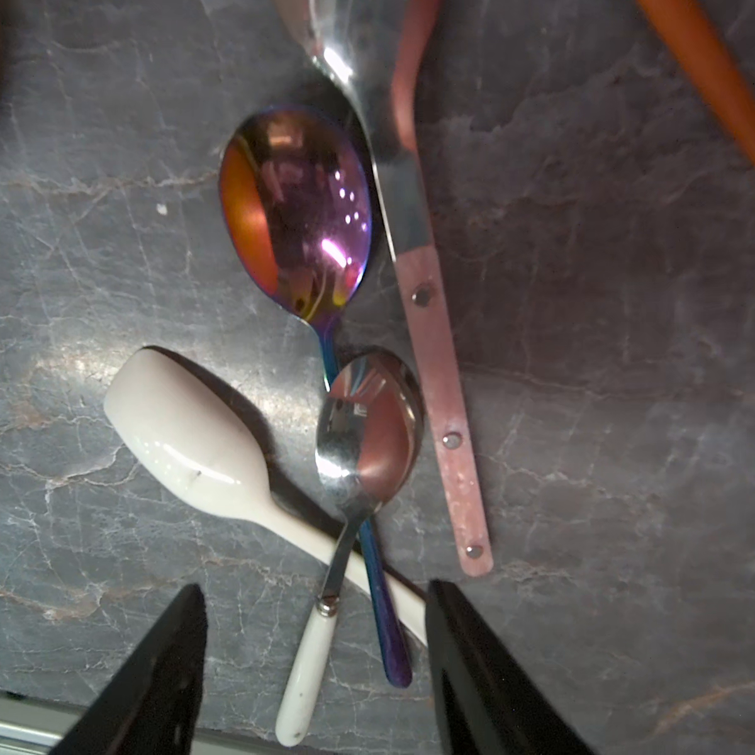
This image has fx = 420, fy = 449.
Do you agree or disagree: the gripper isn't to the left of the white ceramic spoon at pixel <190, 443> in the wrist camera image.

Agree.

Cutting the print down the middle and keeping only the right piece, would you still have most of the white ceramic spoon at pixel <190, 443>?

No.

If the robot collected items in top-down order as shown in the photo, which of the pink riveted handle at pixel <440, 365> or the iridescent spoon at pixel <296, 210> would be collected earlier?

The iridescent spoon.

